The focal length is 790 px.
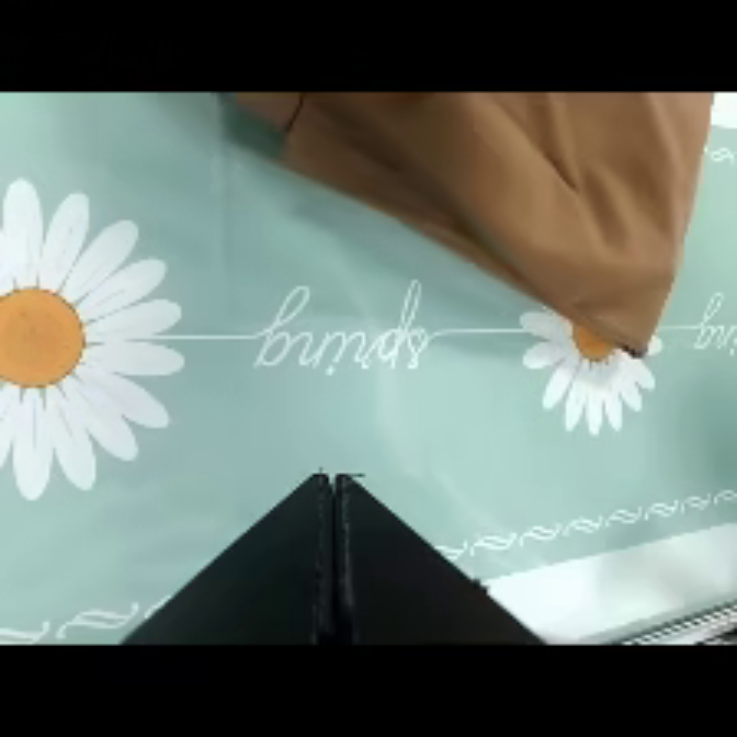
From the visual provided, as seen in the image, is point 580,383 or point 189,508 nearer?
point 189,508

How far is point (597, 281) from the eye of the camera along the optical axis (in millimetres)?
442

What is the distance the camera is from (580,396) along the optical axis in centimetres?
46.7

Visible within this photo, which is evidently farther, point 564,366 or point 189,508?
point 564,366

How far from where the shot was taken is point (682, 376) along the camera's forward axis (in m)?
0.517

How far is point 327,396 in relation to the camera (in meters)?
0.377

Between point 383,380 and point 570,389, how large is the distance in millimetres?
133

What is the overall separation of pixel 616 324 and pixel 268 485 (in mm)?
239

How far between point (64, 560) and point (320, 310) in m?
0.158

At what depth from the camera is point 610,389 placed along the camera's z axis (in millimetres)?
481

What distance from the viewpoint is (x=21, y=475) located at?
12.00 inches

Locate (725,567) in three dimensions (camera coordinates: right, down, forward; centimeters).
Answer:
(26.3, 12.8, 54.4)

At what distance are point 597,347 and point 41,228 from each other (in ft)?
1.049

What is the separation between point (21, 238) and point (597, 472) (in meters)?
0.342

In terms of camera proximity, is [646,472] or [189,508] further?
[646,472]

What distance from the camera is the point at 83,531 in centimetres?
31.7

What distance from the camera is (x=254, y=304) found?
0.357 metres

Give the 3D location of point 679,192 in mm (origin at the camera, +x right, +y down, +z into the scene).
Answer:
(200, -113, 471)

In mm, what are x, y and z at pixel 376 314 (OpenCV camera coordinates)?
(17, -33, 392)

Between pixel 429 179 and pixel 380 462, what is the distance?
0.142 meters

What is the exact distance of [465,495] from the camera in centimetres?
42.1
